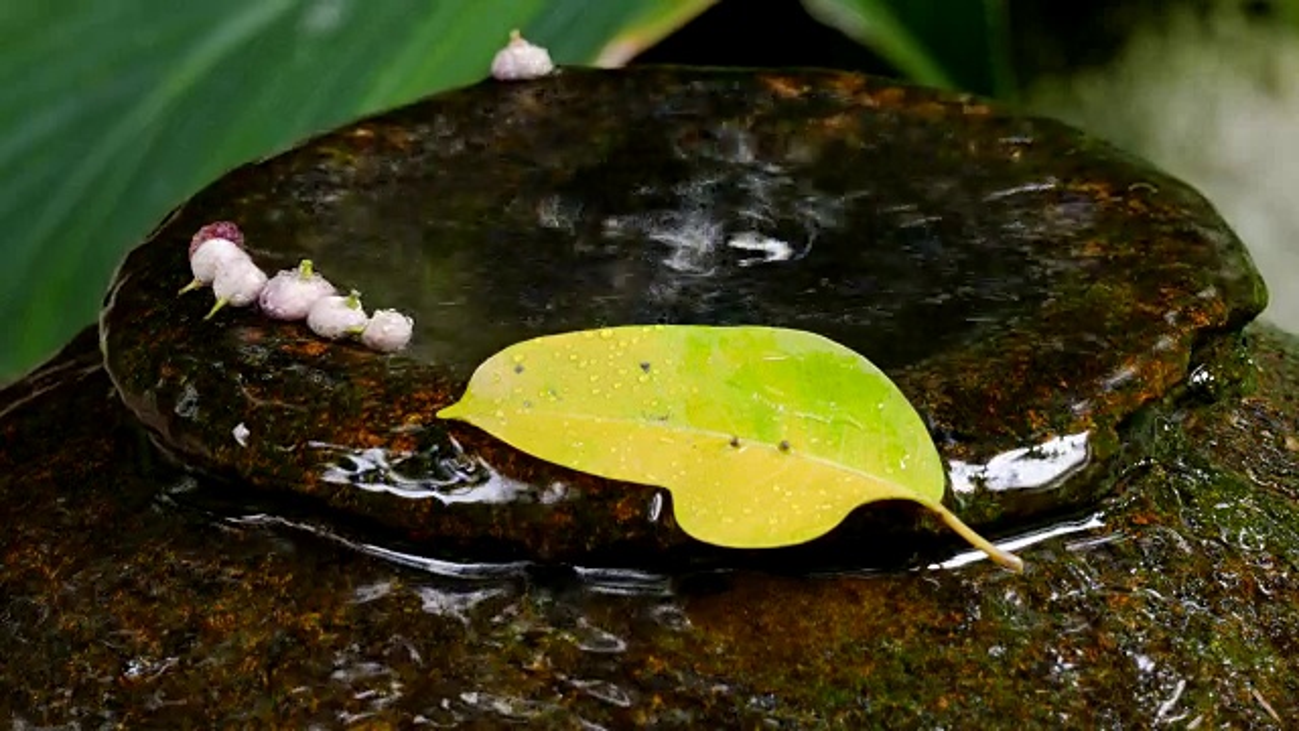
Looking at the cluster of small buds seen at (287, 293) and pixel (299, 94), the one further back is pixel (299, 94).
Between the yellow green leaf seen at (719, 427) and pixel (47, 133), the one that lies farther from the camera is pixel (47, 133).
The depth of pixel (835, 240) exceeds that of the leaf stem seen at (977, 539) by 10.3 cm.
